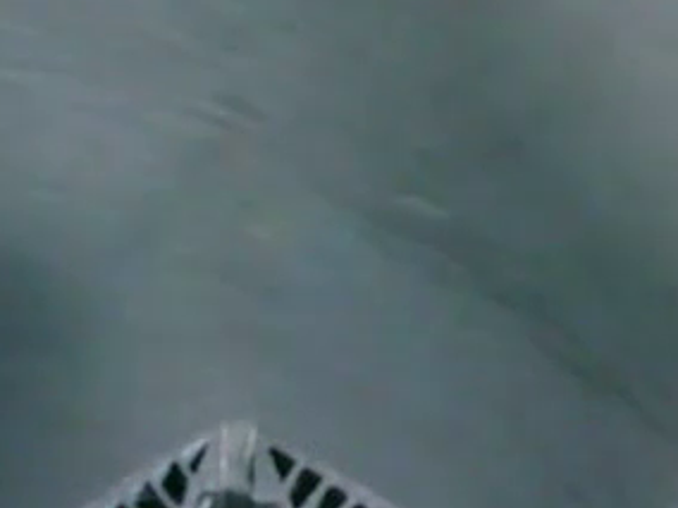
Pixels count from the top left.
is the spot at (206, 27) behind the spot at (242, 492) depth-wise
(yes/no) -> yes
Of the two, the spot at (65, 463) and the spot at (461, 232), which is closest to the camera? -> the spot at (65, 463)
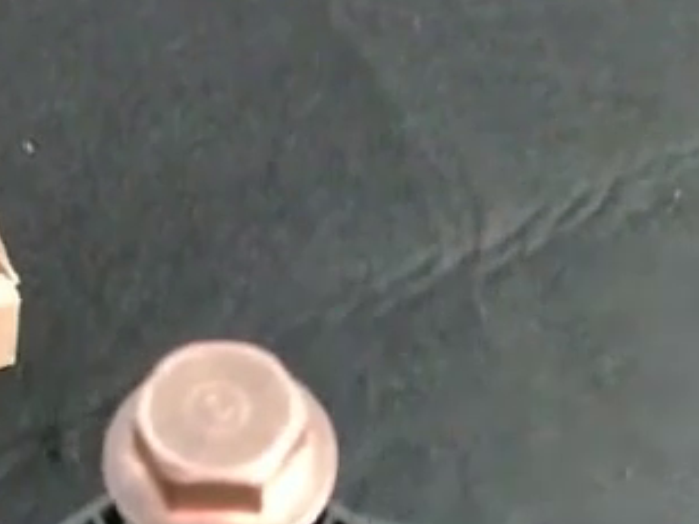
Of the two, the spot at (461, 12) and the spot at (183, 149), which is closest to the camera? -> the spot at (183, 149)
